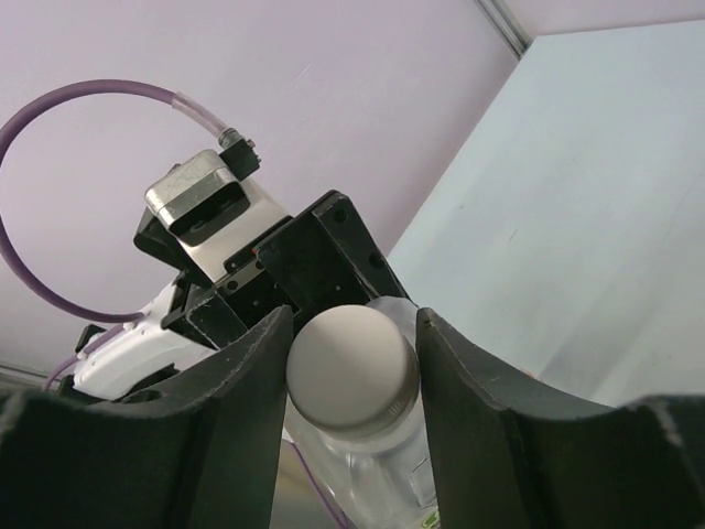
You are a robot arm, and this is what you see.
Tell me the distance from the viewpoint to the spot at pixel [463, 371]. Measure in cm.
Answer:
about 8.8 centimeters
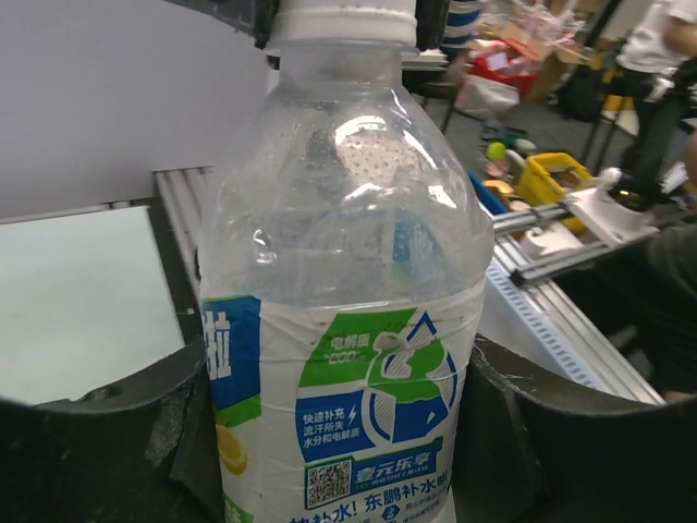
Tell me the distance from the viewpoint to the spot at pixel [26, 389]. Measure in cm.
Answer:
about 45.9 centimeters
